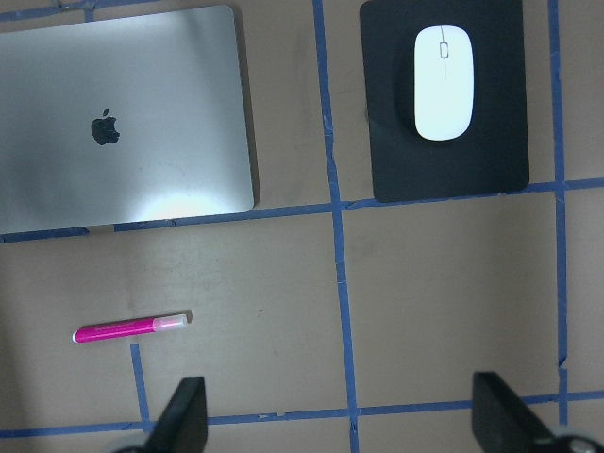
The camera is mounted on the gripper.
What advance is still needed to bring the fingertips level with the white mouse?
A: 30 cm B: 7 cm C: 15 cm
A
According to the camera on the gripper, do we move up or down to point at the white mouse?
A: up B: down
A
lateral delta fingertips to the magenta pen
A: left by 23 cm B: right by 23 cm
A
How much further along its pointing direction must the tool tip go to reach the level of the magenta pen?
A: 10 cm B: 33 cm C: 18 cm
B
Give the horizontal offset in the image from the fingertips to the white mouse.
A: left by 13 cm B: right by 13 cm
B
